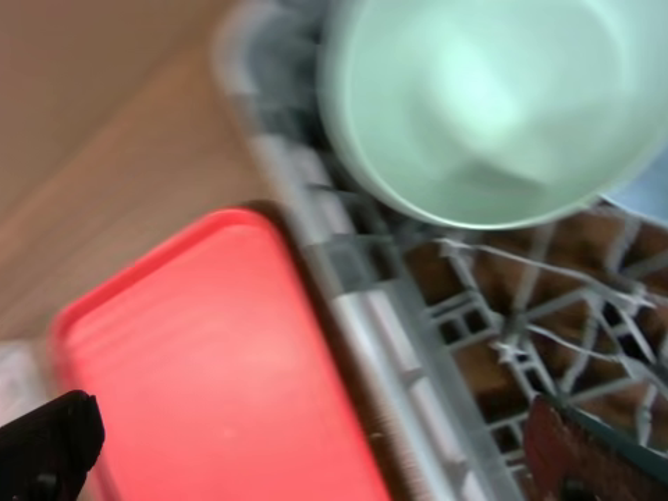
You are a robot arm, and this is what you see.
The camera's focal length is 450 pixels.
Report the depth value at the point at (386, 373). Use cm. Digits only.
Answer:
21.9
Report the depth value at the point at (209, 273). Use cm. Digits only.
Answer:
38.4
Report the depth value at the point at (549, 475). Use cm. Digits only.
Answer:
8.8
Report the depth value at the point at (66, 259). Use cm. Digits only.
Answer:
46.3
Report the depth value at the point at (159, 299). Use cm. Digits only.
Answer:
40.7
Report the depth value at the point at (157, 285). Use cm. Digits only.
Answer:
40.7
